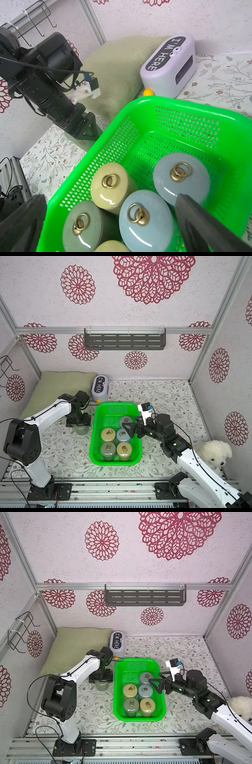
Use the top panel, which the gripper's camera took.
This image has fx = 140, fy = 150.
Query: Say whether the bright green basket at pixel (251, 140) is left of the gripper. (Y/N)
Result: N
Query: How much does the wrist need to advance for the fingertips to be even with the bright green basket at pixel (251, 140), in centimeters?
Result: 11.4 cm
